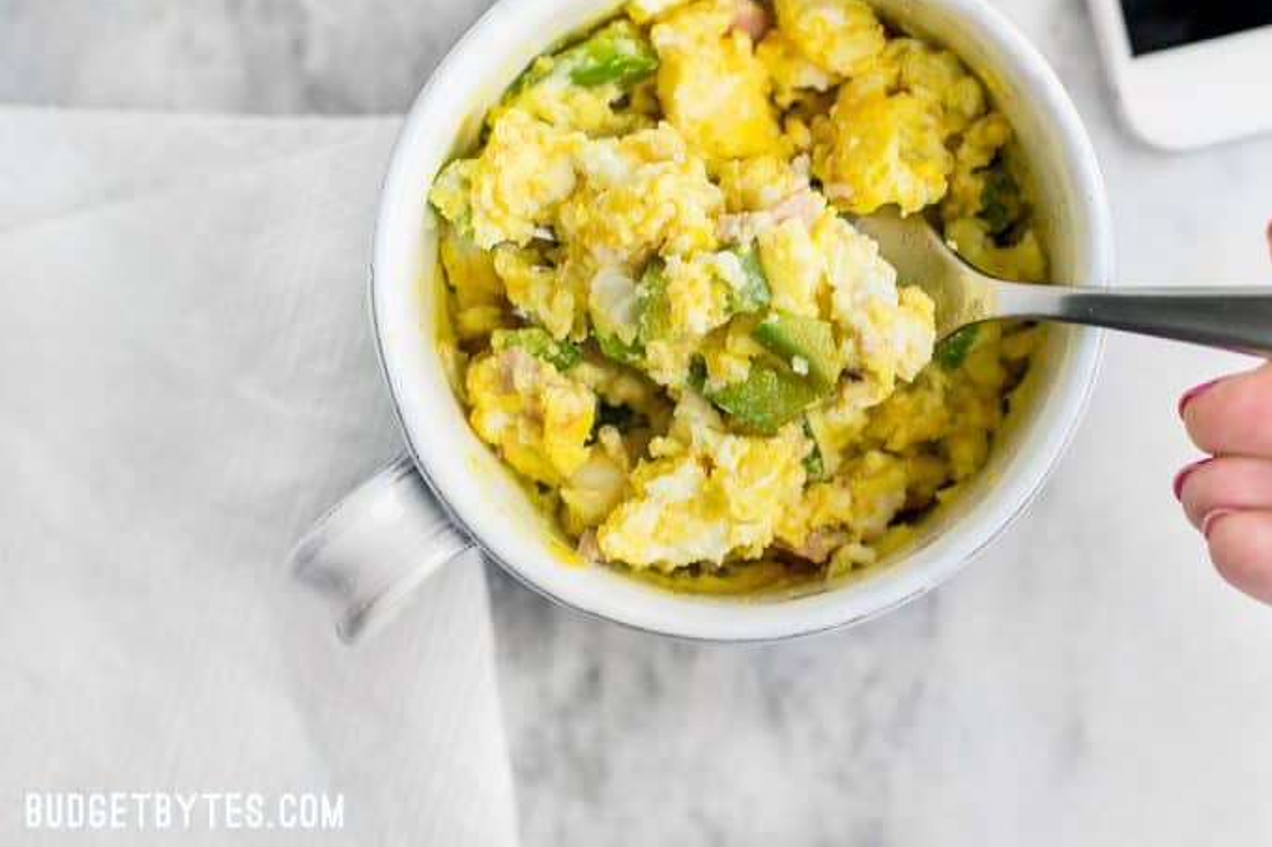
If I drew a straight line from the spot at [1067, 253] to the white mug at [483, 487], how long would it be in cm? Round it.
9
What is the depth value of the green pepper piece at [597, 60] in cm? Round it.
43
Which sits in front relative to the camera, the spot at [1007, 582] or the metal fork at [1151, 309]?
metal fork at [1151, 309]
